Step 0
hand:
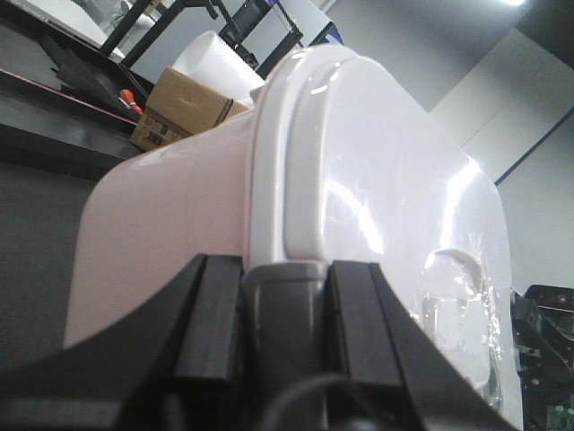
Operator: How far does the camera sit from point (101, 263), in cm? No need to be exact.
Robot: About 17 centimeters.
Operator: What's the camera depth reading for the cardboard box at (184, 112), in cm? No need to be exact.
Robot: About 129 centimeters.
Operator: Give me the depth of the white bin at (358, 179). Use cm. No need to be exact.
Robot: About 14 centimeters.
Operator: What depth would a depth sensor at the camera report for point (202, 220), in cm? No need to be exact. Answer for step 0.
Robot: About 13 centimeters.
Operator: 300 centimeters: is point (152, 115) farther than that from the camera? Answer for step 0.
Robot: No.
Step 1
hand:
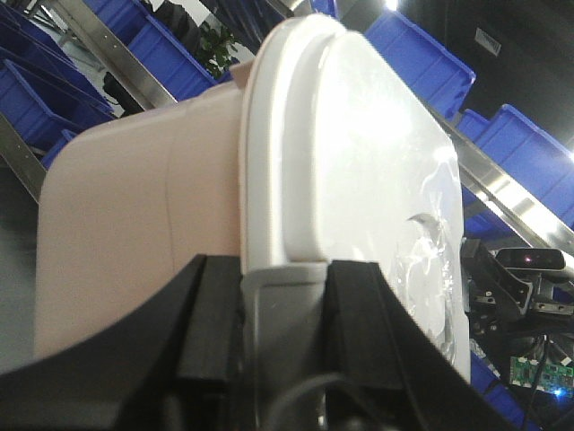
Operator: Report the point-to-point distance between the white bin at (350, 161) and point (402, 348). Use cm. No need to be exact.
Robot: About 8 centimeters.
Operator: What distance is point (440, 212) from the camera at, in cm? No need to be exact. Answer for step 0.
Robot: About 19 centimeters.
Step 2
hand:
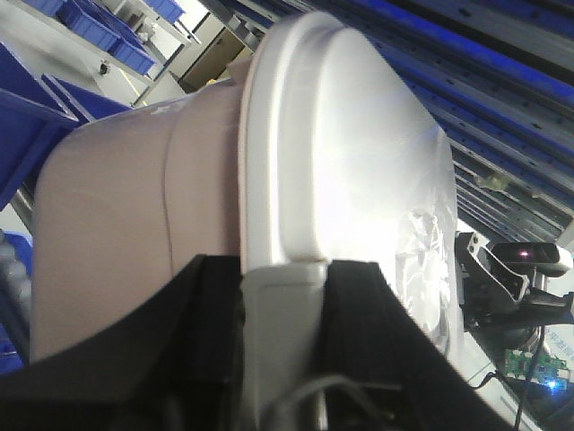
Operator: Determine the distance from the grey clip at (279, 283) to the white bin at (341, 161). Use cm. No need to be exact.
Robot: About 7 centimeters.
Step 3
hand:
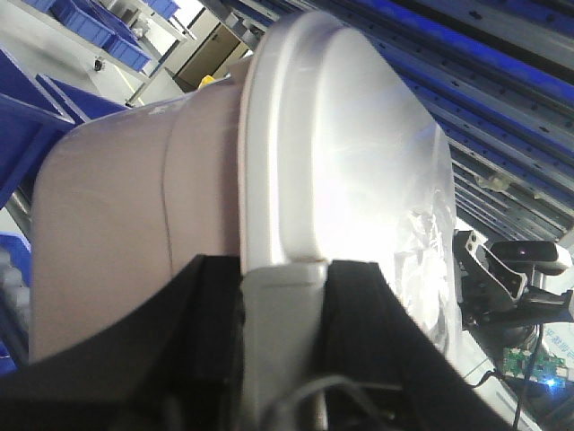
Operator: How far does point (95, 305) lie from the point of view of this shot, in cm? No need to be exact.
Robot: About 16 centimeters.
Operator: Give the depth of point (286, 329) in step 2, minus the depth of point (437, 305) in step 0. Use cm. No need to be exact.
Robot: -7 centimeters.
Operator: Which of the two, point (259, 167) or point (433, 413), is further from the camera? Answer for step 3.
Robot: Point (259, 167).
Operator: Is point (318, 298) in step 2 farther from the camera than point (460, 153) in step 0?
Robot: No.
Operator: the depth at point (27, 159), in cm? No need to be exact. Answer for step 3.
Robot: About 56 centimeters.
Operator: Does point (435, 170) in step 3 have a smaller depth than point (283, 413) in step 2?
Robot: No.
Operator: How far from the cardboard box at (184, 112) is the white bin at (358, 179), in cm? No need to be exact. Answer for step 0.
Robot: About 121 centimeters.
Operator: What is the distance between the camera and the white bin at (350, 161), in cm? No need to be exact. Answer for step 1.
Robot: About 15 centimeters.
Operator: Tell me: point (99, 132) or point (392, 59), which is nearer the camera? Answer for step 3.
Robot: Point (99, 132).
